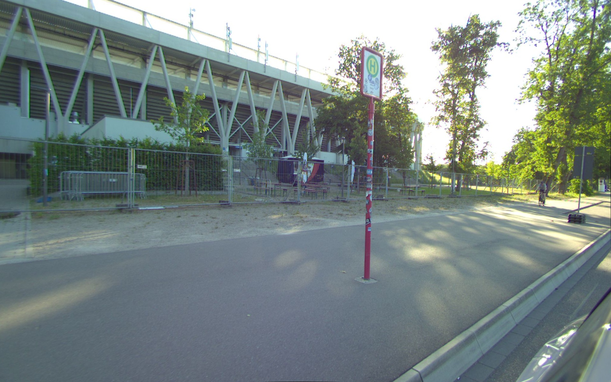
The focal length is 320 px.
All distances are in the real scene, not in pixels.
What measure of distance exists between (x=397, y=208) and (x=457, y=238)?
267 inches

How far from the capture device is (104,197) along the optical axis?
13.2 metres

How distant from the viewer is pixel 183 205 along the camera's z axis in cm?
1221

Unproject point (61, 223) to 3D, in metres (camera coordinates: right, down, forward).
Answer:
(-5.76, 0.83, 7.58)

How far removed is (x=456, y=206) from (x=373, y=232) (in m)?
11.2

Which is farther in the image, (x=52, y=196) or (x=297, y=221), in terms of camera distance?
(x=52, y=196)

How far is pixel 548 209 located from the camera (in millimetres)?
17159

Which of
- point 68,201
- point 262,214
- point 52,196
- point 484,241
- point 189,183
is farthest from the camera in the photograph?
point 189,183

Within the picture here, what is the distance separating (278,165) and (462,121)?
22.8m

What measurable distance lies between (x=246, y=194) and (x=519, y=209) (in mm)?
14915

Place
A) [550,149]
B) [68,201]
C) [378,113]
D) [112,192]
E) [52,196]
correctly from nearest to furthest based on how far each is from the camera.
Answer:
[378,113], [68,201], [52,196], [112,192], [550,149]

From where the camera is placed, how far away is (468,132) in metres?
35.0

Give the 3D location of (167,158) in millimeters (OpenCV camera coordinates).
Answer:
(-7009, -1466, 16596)

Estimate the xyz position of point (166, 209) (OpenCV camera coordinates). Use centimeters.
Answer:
(-461, 73, 1079)

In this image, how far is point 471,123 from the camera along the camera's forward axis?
1558 inches

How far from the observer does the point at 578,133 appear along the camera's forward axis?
37.8 meters

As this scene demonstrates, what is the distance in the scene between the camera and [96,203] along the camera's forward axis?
11600 mm

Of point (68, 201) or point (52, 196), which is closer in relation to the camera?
point (68, 201)

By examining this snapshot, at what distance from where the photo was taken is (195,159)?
58.3ft

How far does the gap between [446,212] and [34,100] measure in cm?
6549

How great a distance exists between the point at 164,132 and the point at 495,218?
54.8 ft

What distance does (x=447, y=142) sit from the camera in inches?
1529

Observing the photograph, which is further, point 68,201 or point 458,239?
point 68,201
